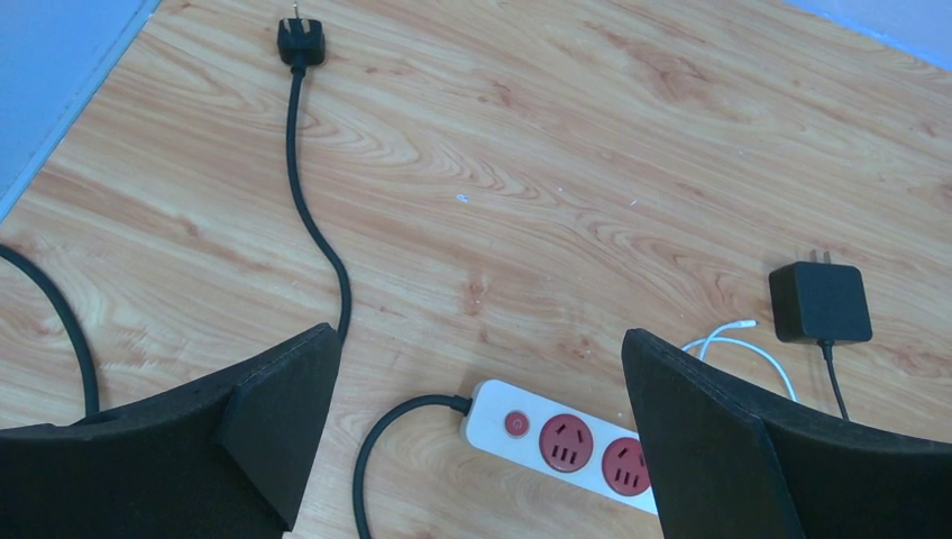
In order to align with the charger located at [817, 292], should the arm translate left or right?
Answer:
right
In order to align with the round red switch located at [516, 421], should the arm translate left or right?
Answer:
right
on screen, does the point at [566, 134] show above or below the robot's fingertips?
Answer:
above
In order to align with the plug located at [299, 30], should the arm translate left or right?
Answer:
left
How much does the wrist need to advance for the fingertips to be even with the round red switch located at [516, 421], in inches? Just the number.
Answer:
1.9
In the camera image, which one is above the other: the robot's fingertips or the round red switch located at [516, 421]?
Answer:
the robot's fingertips
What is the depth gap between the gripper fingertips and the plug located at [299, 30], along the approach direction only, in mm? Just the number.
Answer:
306
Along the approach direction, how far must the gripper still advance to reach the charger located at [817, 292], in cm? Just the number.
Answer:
15.6
